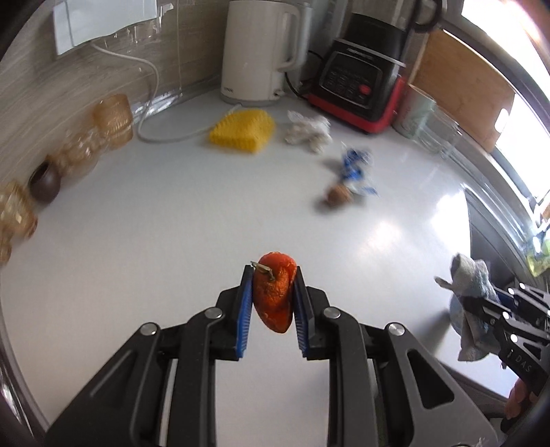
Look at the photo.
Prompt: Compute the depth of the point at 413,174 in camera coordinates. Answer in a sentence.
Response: It's 353 mm away.

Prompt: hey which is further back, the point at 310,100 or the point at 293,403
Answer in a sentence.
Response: That would be the point at 310,100.

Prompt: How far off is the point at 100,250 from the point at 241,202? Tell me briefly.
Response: About 191 mm, straight-line.

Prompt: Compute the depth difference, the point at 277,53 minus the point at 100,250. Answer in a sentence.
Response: The point at 277,53 is 122 mm farther back.

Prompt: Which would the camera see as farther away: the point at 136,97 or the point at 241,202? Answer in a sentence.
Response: The point at 136,97 is more distant.

